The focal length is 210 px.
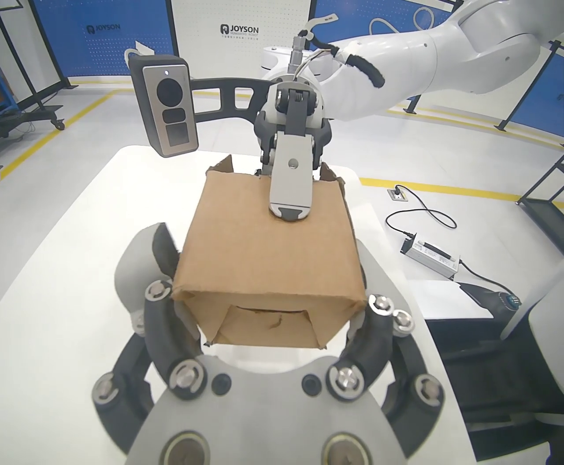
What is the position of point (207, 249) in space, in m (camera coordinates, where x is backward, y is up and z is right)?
(-0.092, -0.006, -0.027)

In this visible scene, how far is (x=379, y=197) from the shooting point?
1.51 meters

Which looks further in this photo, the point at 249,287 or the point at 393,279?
the point at 393,279

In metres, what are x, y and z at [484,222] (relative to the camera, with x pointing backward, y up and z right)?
(-1.416, 0.099, 1.534)

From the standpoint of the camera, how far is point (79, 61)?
2293mm

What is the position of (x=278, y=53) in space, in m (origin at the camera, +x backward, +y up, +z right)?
(-0.215, 0.194, 0.009)

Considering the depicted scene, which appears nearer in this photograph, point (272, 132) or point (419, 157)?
point (272, 132)

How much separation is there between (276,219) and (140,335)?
0.08 meters

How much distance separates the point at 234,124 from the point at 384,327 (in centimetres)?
231.0

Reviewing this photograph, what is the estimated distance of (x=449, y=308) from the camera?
1.916 feet

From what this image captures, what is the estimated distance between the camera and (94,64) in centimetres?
234.1

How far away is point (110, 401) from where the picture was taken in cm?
6.1

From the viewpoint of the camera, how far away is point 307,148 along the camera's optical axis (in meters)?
0.11

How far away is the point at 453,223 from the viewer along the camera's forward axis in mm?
1379

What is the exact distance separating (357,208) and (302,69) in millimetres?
338

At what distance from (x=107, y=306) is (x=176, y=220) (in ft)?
0.55

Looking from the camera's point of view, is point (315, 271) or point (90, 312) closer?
point (315, 271)

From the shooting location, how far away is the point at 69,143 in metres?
1.61

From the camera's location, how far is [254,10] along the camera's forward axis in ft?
6.54

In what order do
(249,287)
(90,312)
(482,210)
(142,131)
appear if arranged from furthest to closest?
(142,131) > (482,210) > (90,312) > (249,287)

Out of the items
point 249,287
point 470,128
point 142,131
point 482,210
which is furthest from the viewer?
point 470,128

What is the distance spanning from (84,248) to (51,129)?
2.44 m

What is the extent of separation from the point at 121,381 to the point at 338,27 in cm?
312.4
